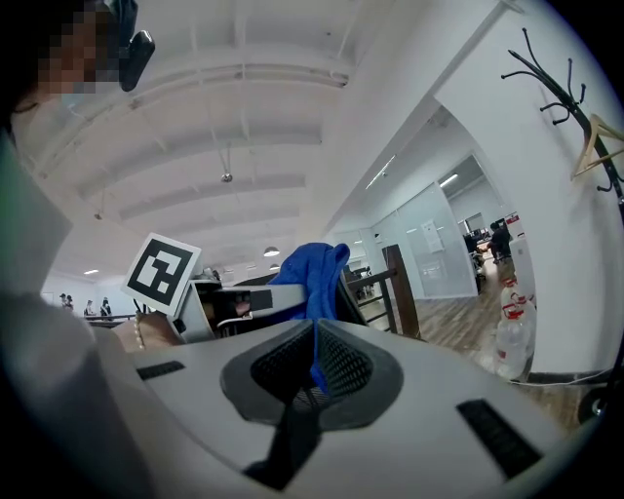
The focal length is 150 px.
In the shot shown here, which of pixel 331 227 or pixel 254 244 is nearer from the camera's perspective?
pixel 331 227

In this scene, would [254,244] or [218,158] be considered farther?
[254,244]

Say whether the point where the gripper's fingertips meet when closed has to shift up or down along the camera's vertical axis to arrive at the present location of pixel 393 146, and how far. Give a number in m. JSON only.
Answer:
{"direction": "up", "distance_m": 1.067}

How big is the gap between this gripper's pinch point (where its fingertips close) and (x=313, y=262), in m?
0.08

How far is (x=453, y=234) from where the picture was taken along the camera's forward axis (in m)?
2.24

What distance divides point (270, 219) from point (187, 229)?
2.75 meters

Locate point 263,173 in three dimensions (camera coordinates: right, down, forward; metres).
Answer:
(-1.201, -1.676, 3.054)

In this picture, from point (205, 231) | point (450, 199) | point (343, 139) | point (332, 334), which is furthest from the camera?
point (205, 231)

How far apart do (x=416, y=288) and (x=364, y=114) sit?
3770 mm

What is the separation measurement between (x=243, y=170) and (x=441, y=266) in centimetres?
469.1

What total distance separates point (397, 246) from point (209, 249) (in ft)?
20.24

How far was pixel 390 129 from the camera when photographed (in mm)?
1089

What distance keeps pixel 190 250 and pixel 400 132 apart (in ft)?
5.43

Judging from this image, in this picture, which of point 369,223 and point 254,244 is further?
point 254,244

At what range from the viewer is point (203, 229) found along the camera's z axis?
4031mm

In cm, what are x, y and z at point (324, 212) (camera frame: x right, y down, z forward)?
(16.3, -72.6, 304.8)

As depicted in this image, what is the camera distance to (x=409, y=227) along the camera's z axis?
10.549ft

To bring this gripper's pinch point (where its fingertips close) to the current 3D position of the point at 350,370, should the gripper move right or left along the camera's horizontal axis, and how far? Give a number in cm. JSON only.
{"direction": "right", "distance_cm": 2.6}

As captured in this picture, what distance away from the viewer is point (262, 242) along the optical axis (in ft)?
19.03

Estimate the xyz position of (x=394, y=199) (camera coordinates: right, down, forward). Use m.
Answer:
(1.975, -1.223, 3.396)

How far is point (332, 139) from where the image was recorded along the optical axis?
82.87 inches

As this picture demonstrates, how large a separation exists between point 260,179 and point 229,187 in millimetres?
795

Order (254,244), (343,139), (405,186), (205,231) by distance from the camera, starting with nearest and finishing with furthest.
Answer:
(343,139), (405,186), (205,231), (254,244)

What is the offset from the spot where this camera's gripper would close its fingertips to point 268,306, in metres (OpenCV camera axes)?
(-0.042, 0.007, 0.034)

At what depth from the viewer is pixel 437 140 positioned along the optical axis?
1.96 meters

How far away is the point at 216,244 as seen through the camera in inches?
194.68

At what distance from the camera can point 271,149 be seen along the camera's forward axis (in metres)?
2.49
